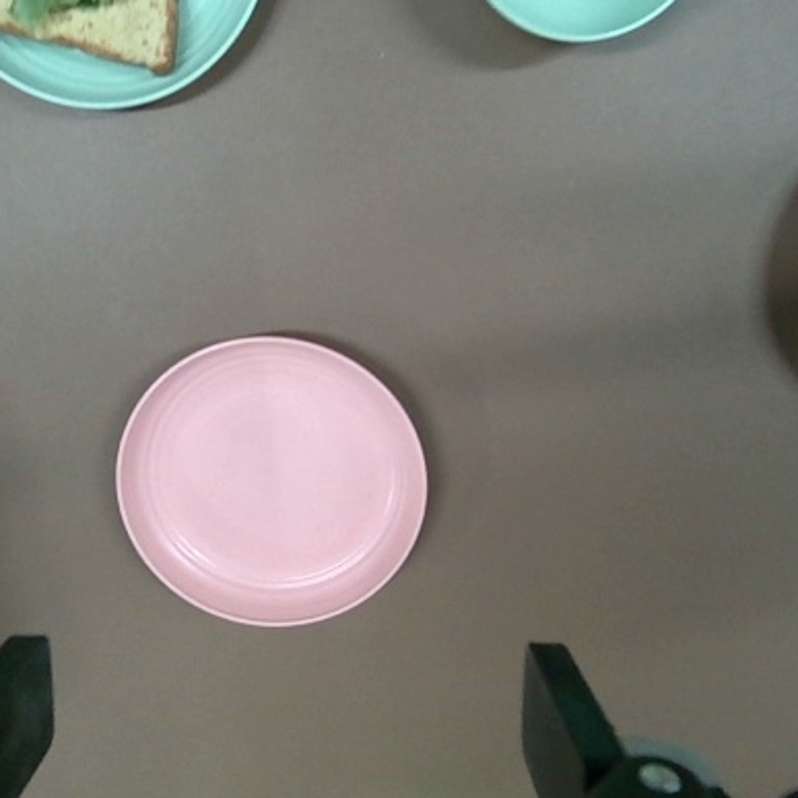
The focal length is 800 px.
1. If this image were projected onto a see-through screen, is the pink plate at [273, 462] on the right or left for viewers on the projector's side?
left
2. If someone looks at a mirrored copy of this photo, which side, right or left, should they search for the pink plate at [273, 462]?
right
